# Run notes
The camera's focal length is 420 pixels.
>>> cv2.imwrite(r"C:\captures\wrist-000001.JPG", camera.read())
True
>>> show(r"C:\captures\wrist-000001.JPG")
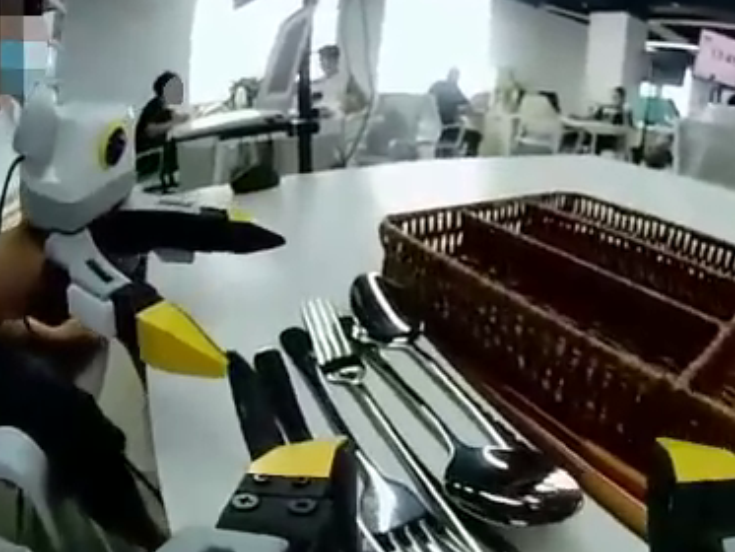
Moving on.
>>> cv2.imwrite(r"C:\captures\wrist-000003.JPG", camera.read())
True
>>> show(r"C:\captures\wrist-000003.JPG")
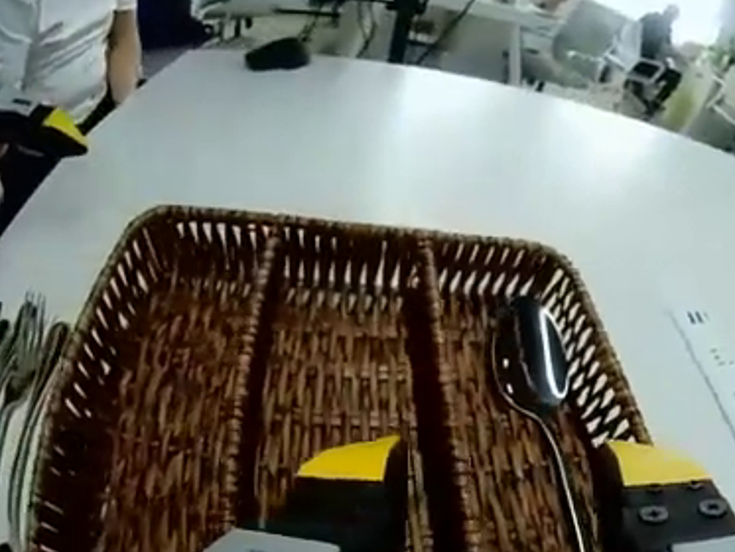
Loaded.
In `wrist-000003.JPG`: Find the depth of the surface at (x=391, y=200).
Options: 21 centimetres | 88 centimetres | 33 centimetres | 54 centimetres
33 centimetres

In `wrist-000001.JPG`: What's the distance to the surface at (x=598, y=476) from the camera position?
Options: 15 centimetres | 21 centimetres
15 centimetres

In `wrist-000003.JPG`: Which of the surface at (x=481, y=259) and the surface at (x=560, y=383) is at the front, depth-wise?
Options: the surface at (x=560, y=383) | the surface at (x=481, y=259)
the surface at (x=560, y=383)

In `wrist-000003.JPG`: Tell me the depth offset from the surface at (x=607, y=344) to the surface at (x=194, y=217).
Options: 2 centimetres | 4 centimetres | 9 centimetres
4 centimetres

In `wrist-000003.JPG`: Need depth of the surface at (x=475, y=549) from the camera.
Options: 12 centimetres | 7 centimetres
12 centimetres

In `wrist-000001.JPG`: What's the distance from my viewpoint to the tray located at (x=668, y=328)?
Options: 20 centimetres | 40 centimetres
20 centimetres

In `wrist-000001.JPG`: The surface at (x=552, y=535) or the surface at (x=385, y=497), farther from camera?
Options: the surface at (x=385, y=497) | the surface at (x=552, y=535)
the surface at (x=385, y=497)

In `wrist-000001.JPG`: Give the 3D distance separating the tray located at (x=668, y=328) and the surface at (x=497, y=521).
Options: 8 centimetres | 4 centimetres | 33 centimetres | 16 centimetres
16 centimetres

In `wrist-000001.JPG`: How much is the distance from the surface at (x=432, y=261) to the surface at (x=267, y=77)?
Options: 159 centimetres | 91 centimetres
91 centimetres

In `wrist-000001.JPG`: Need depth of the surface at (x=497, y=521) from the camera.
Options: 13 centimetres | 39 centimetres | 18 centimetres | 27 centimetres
13 centimetres

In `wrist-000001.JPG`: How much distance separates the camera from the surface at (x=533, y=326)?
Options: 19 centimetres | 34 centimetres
19 centimetres

